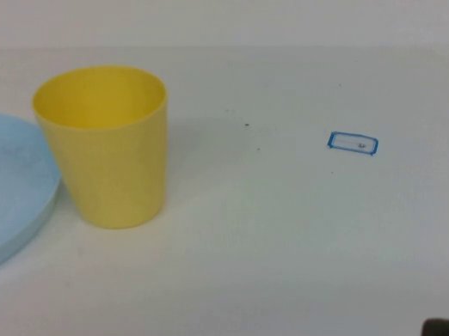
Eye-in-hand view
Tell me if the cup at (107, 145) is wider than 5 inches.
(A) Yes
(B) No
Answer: B
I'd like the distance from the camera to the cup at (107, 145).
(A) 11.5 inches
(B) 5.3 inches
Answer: A
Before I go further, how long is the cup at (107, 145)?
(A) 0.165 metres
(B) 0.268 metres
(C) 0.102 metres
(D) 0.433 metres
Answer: C
